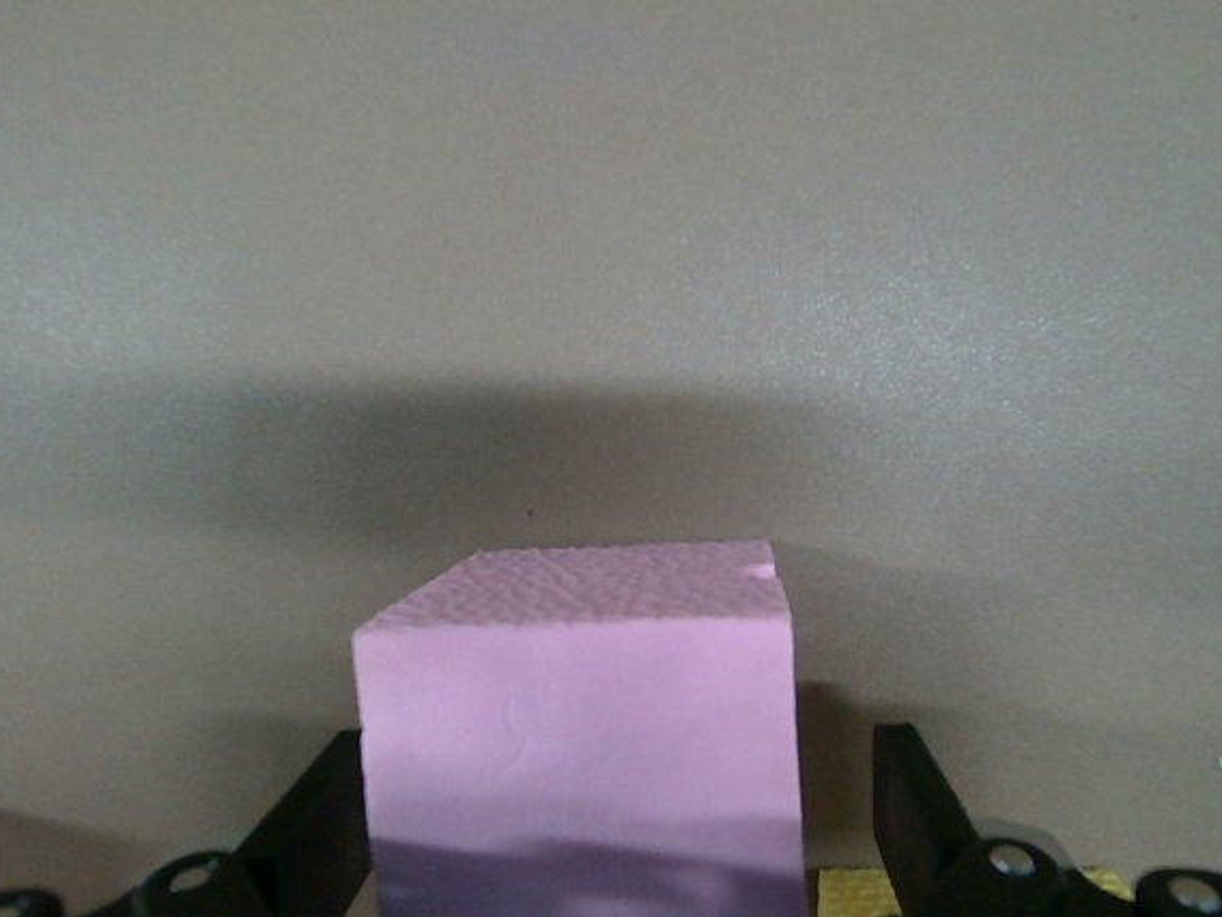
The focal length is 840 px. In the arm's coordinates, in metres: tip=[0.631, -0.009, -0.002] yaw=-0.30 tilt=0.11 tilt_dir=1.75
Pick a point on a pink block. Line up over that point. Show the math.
Pink block: pixel (577, 732)
Where the gripper would land: (629, 737)
Gap right in the image ≈ 0.000 m
Gap up in the image ≈ 0.023 m
Image right, in the arm's axes = (cos(yaw), sin(yaw)) = (cos(-0.30), sin(-0.30)) = (0.955, -0.296)
Image up, in the arm's axes = (-sin(yaw), cos(yaw)) = (0.296, 0.955)
Move = gap right · image right + gap up · image up = 0.000 · (0.955, -0.296) + 0.023 · (0.296, 0.955) = (0.007, 0.022) m
Target = tip + move = (0.631, -0.009) + (0.007, 0.022) = (0.638, 0.013) m
Length of the move = √(0.007² + 0.022²) = 0.023 m
Lined up to begin with (within 0.02 m)? 0.023 ≥ 0.02, so no
